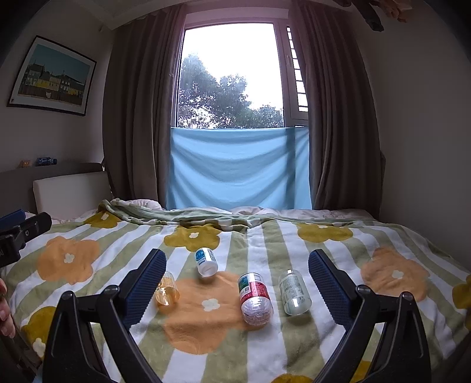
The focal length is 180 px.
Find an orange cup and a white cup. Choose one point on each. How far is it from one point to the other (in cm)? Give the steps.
Orange cup: pixel (167, 290), depth ≈ 37.8 cm
White cup: pixel (206, 262), depth ≈ 49.5 cm
Offset across the image ≈ 8.9 cm
Depth offset = 49.5 - 37.8 = 11.7 cm
Total distance = sqrt(offset across the image^2 + depth offset^2) = sqrt(8.9^2 + 11.7^2) = 14.7 cm
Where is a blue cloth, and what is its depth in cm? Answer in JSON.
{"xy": [238, 168], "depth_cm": 129.9}
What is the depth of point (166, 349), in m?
0.24
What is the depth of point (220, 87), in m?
1.23
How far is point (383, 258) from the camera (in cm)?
44.5
